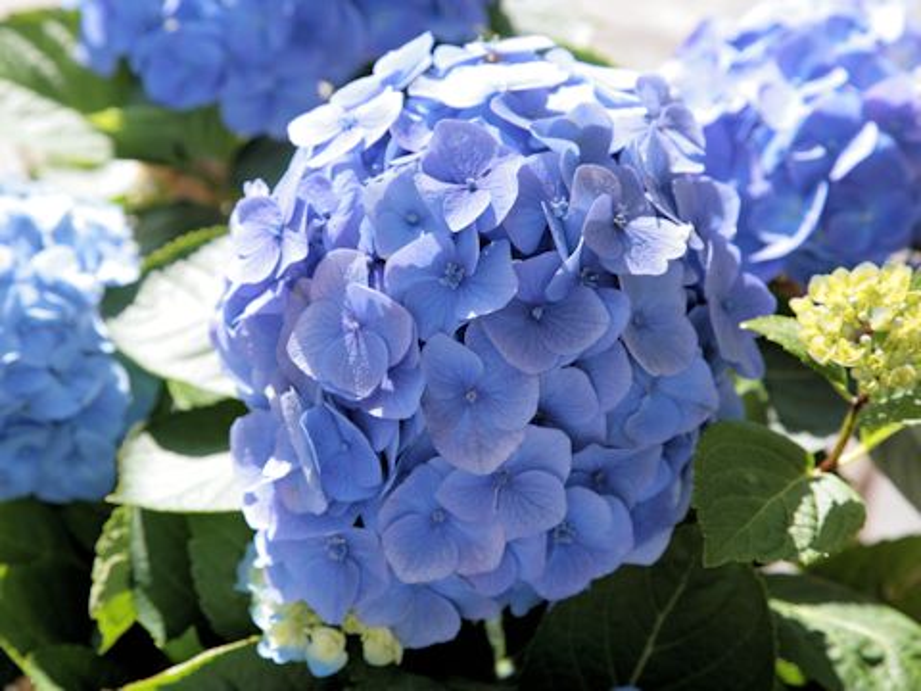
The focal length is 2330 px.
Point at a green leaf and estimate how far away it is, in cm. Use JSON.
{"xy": [768, 500], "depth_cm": 65.6}
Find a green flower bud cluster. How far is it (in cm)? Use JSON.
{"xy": [313, 634], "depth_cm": 67.6}
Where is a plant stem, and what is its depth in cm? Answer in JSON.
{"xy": [845, 434], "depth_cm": 65.9}
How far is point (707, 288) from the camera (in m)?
0.654
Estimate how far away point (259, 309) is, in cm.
63.7
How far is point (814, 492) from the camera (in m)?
0.666
